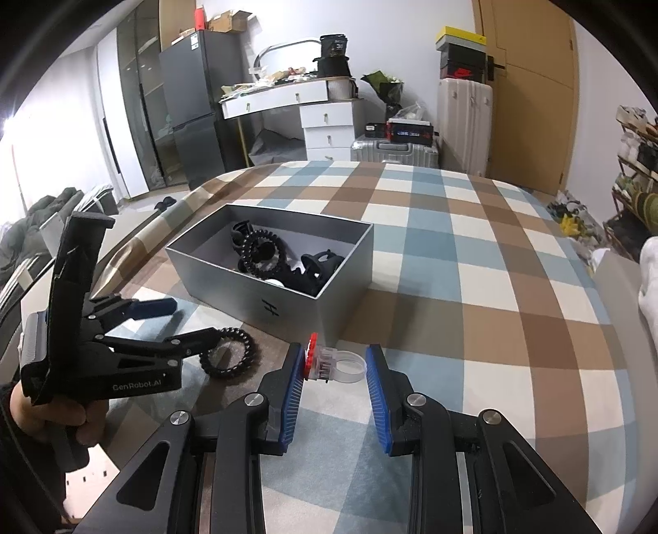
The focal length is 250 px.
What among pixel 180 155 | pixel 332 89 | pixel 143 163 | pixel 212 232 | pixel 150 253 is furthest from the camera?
pixel 143 163

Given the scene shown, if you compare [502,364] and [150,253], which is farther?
[150,253]

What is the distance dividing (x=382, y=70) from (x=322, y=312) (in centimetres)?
193.6

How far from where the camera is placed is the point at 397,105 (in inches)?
54.00

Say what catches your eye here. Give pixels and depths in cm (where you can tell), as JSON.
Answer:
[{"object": "tie", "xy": [239, 353]}, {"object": "fridge", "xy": [193, 103], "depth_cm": 131.1}, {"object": "checked cloth", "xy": [473, 267], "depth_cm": 25.2}, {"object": "white desk", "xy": [288, 99], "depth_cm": 124.8}]

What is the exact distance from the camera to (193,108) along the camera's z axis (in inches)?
52.93

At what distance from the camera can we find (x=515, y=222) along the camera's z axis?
1.067ft

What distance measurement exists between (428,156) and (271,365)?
49.71 inches

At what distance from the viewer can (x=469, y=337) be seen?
0.188m

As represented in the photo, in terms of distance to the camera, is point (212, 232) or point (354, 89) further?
point (354, 89)

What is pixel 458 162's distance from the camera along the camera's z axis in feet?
4.036

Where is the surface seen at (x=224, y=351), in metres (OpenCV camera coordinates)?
(-0.095, 0.056, 0.195)

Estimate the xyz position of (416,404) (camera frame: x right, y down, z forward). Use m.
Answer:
(0.027, 0.039, 0.075)

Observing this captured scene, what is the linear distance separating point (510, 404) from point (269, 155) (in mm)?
1941

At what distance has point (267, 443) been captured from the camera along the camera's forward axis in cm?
6.5

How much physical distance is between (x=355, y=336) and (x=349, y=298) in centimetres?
3.2

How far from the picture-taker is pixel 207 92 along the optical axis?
4.107 feet

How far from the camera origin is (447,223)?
322mm
